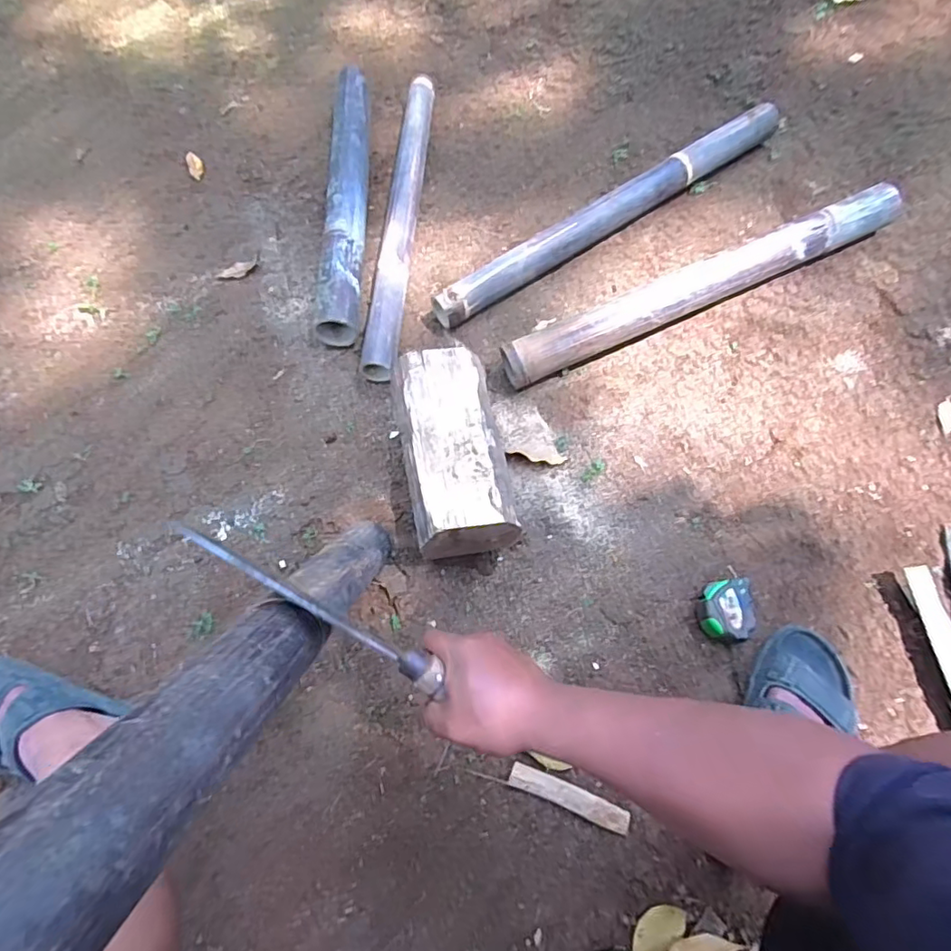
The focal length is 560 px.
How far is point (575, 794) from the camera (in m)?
0.663
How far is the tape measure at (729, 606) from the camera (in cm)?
73.2
